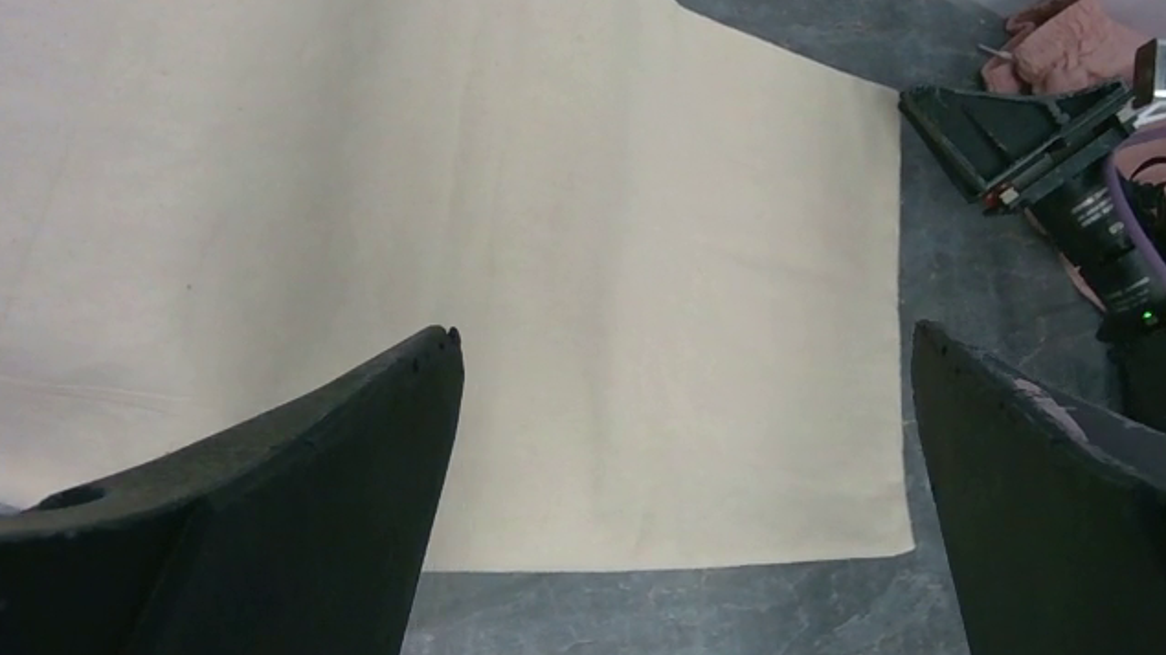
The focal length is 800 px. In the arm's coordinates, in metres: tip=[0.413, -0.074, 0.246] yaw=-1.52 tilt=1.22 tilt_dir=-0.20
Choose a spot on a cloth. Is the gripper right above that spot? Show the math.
Cloth: at (322, 114)
Going straight down, the gripper lands at: (380, 405)
Offset right in the image: about -0.037 m
Offset up in the image: about 0.121 m
Image right, in the arm's axes = (cos(yaw), sin(yaw)) = (cos(-1.52), sin(-1.52)) = (0.051, -0.999)
Image up, in the arm's axes = (-sin(yaw), cos(yaw)) = (0.999, 0.051)
Move = offset right * image right + offset up * image up = -0.037 * (0.051, -0.999) + 0.121 * (0.999, 0.051) = (0.119, 0.043) m
Goal = tip + move = (0.413, -0.074) + (0.119, 0.043) = (0.532, -0.031) m
Distance to move = sqrt(0.119^2 + 0.043^2) = 0.127 m
Lined up (within 0.02 m)? 0.127 >= 0.02, so no
